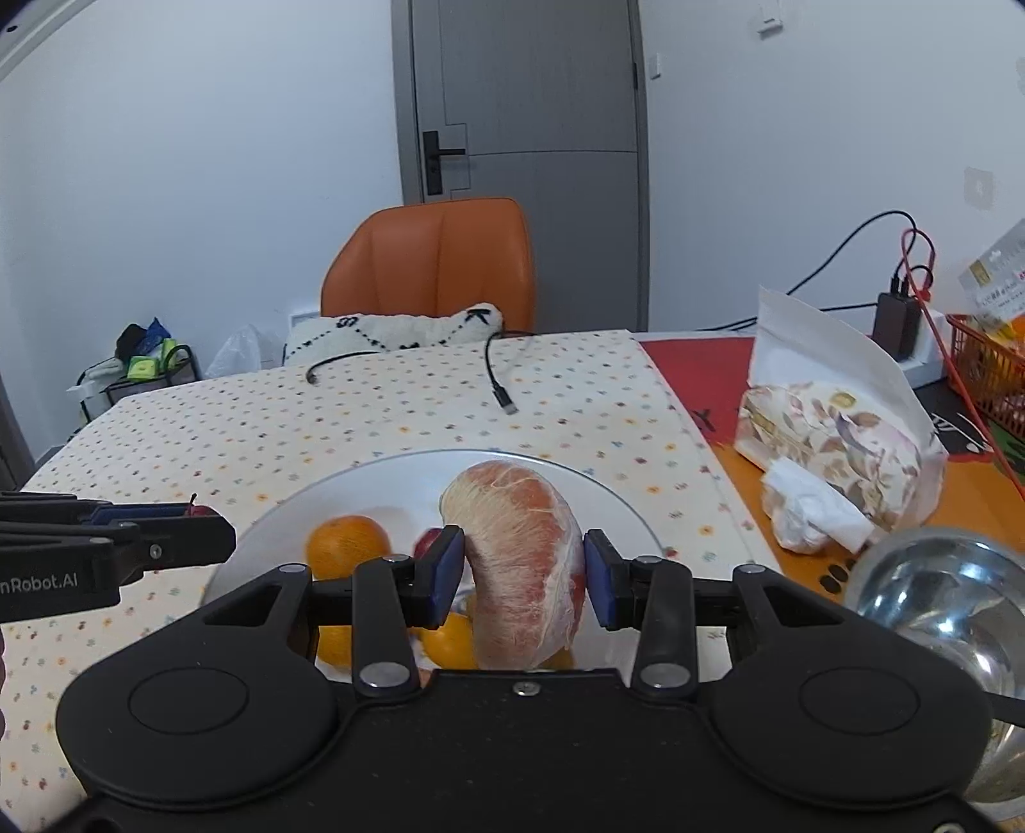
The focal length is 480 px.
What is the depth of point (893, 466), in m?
0.202
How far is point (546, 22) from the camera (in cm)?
125.6
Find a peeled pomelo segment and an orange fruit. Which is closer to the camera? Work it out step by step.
Peeled pomelo segment: pixel (524, 542), depth ≈ 12.7 cm
Orange fruit: pixel (339, 544), depth ≈ 20.2 cm
Compare the depths: 12.7 < 20.2
Closer to the camera: peeled pomelo segment
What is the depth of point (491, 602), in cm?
11.9
